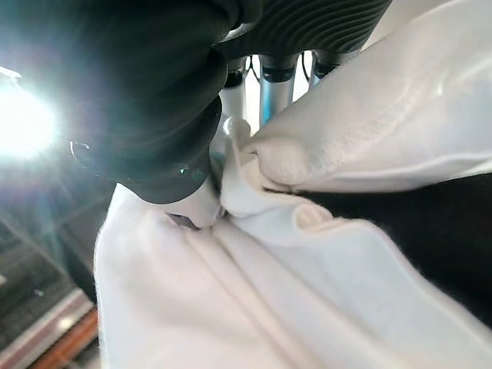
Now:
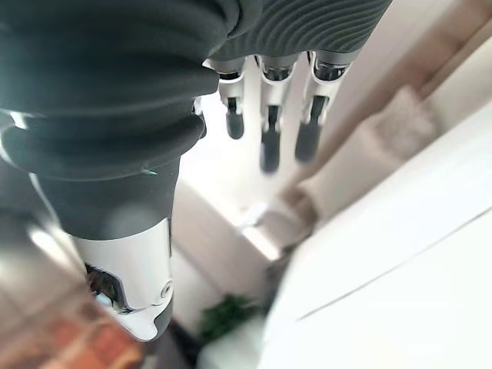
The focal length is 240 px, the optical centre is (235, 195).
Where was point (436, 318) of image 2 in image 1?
out of view
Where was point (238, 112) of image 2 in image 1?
moved
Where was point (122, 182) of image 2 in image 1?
on the gripper
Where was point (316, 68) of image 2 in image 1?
on the gripper
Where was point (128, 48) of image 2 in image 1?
on the gripper
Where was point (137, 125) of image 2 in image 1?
on the gripper
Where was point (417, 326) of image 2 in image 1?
out of view
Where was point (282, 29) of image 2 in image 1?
on the gripper
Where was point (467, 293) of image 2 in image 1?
out of view
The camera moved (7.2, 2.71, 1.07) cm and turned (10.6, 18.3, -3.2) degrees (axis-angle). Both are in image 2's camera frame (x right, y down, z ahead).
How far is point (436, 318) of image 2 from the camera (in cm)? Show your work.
In image 1: out of view, so can't triangulate
Estimated depth ~ 50.1 cm
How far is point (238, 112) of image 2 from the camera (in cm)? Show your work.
In image 1: it moved, so can't triangulate
Estimated depth ~ 14.9 cm
